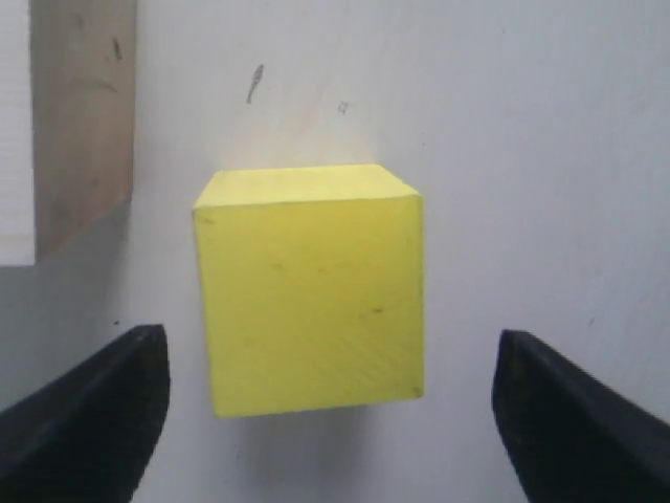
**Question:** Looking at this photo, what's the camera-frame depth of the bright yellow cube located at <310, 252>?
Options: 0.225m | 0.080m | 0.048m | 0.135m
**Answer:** 0.135m

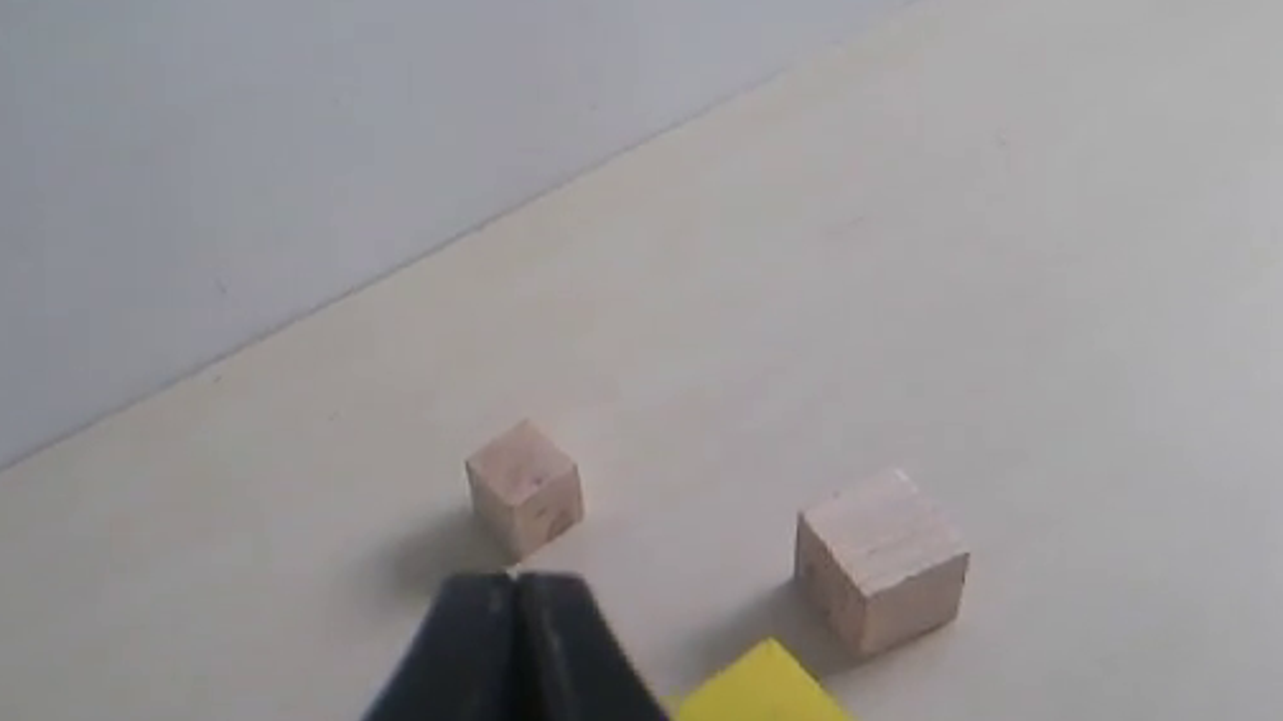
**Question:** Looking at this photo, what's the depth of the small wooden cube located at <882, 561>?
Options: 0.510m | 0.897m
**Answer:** 0.510m

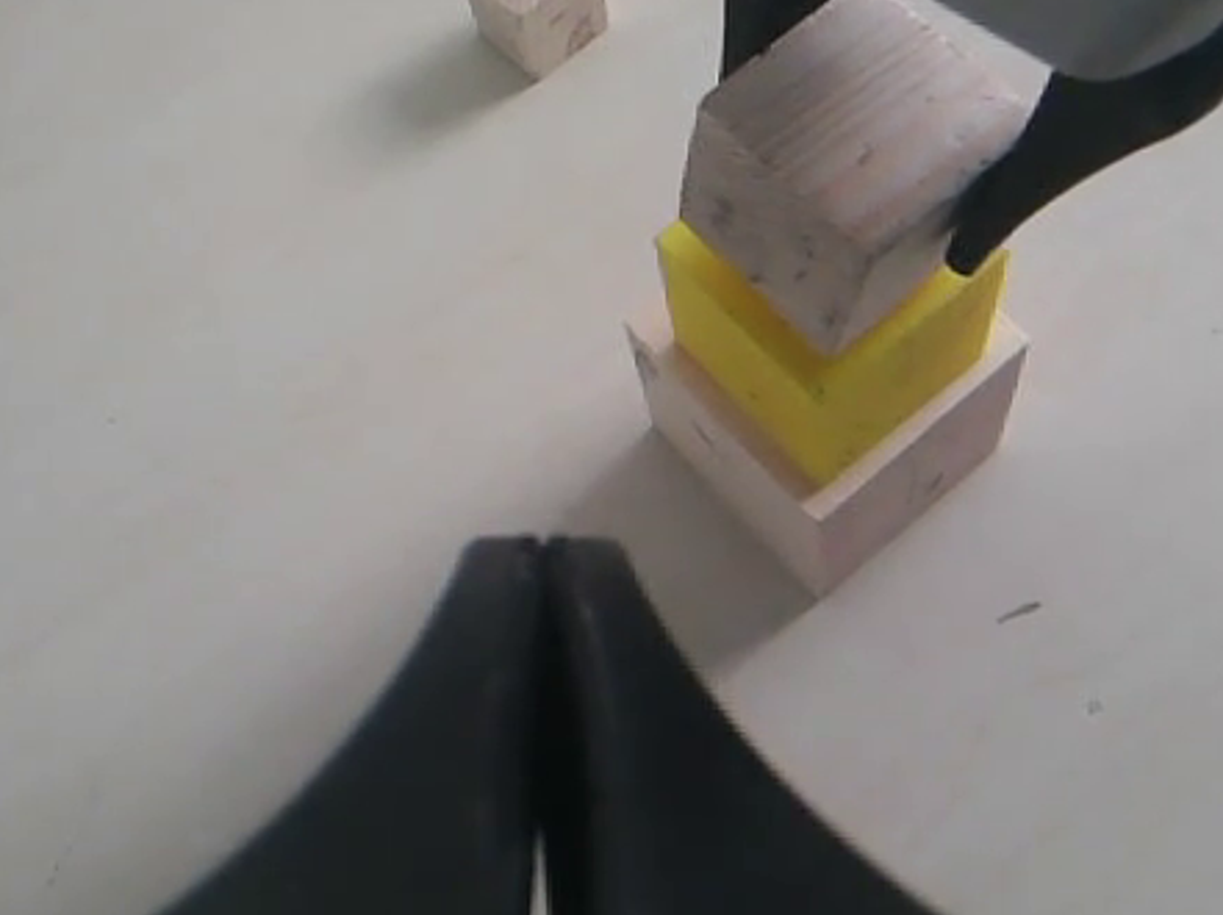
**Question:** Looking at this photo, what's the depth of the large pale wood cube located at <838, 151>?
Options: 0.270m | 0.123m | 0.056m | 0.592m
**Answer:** 0.270m

